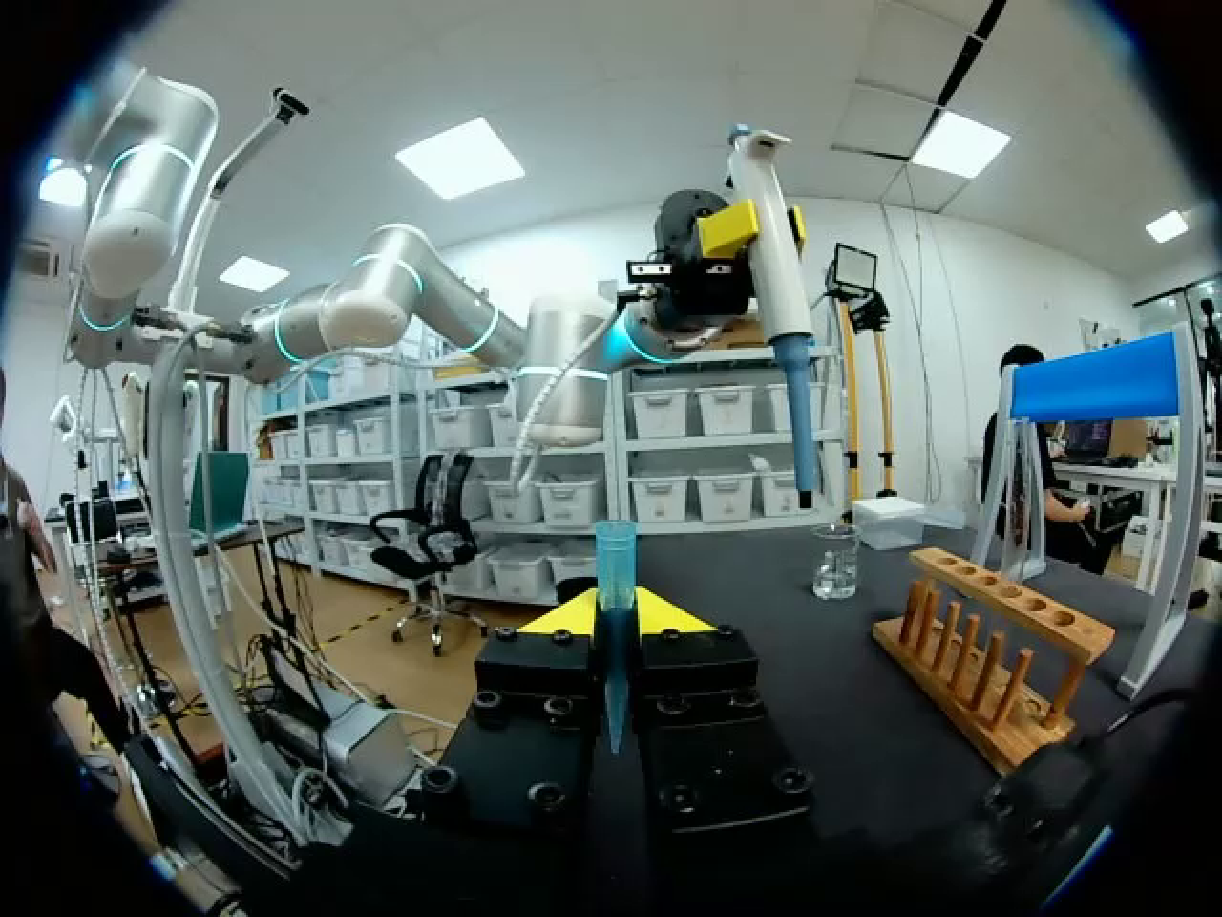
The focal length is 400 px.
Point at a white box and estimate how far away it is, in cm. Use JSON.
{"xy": [659, 411], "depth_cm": 195.9}
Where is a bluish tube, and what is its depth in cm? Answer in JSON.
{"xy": [791, 348], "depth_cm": 18.3}
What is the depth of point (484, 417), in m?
2.205
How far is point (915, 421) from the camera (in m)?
2.125
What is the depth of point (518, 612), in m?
2.153
